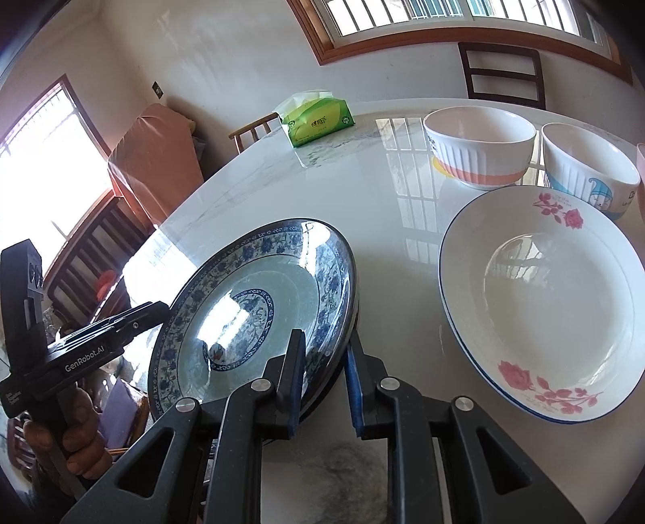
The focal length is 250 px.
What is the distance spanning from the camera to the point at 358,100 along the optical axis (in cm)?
101.7

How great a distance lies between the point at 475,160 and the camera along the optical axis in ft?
0.513

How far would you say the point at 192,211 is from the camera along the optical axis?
459mm

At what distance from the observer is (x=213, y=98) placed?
1.440 m

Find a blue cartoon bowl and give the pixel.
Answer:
(589, 169)

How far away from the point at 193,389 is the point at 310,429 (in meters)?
0.099

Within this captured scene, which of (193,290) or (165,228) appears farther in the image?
(165,228)

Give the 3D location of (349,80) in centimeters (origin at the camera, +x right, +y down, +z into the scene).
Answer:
(13.7, -95.0, 94.2)

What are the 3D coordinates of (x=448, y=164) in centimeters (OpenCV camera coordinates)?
(11.3, -9.7, 18.4)

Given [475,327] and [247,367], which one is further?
[247,367]

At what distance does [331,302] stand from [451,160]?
159mm

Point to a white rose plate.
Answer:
(548, 298)

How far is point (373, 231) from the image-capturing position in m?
0.211

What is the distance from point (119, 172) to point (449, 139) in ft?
8.057

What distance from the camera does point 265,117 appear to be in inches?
49.12

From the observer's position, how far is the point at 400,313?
154 millimetres

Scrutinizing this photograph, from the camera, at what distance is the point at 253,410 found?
2.59 inches

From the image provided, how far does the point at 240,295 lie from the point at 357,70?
120.9 cm

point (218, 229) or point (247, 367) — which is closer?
point (247, 367)

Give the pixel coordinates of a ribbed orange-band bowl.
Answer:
(480, 149)
